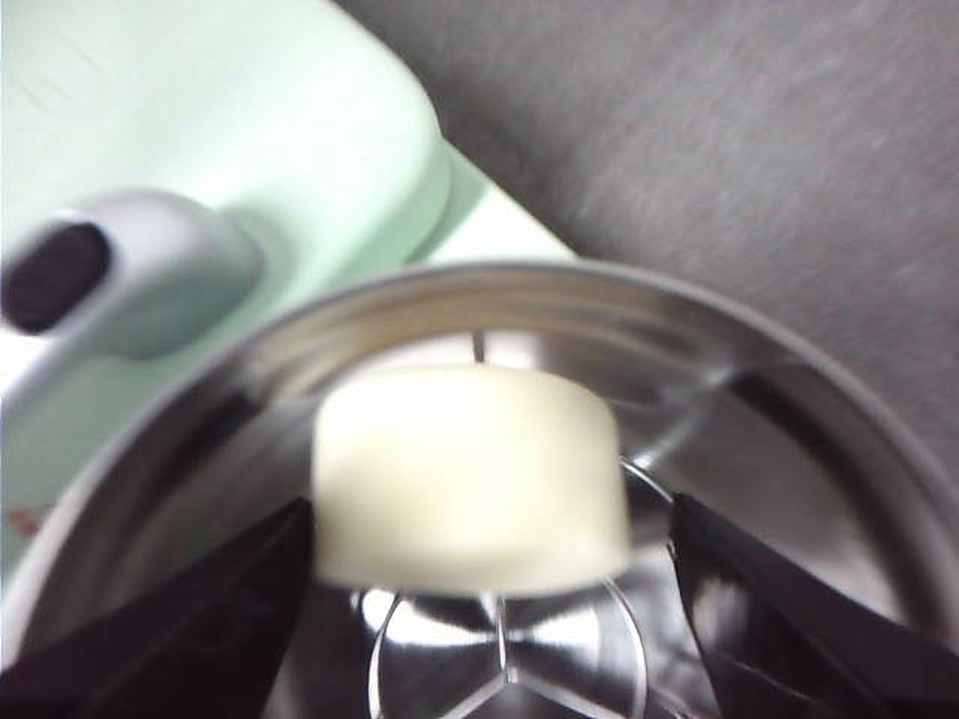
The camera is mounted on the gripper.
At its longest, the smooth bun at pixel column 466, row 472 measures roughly five centimetres.
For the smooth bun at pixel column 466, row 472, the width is four centimetres.
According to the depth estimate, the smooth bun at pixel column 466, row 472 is eleven centimetres from the camera.
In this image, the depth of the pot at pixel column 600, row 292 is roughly eleven centimetres.
